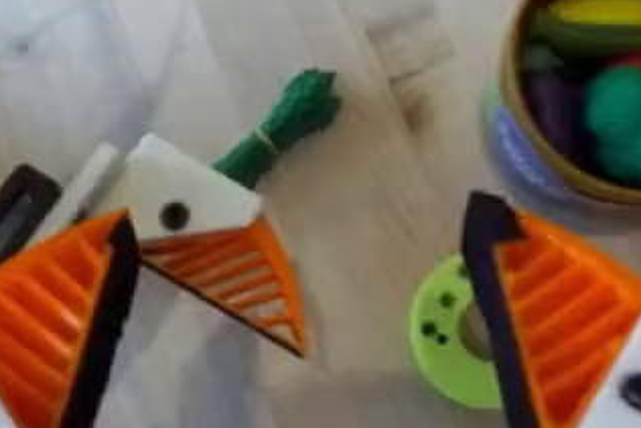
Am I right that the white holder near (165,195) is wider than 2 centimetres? Yep
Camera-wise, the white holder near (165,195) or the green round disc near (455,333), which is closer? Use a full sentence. The white holder near (165,195) and the green round disc near (455,333) differ in depth, and the closer of them is the white holder.
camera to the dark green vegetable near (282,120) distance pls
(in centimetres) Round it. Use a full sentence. The dark green vegetable near (282,120) lies at roughly 43 centimetres from the camera.
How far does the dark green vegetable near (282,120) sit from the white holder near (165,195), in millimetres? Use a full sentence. Taking depth into account, the white holder near (165,195) and the dark green vegetable near (282,120) are 172 millimetres apart.
